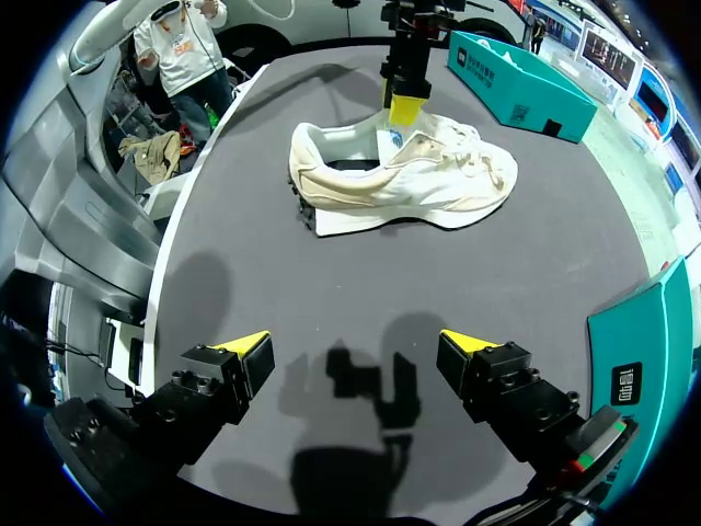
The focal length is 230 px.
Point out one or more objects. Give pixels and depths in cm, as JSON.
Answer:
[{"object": "sneaker", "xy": [405, 182], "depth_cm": 21.0}]

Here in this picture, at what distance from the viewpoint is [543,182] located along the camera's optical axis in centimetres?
29.1

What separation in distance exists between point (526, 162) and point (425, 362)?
377mm

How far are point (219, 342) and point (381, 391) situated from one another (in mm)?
189

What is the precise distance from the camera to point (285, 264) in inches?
10.30

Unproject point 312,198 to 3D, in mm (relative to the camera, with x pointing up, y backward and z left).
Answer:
(56, -237, 45)

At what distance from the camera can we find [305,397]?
0.641 feet

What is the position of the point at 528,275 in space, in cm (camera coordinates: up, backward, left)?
(-2.9, -22.8, -21.4)

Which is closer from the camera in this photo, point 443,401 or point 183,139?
point 443,401

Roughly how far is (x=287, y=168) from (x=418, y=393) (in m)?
0.347

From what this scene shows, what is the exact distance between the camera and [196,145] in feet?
3.113

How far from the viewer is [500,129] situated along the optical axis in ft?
1.167

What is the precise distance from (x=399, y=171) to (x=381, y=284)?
0.116 m

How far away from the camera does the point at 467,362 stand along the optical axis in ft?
0.247

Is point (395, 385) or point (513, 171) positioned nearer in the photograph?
point (395, 385)

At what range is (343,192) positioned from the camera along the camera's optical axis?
8.71 inches

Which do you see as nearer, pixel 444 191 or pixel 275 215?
pixel 444 191

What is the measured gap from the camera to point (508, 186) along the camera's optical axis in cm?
23.0
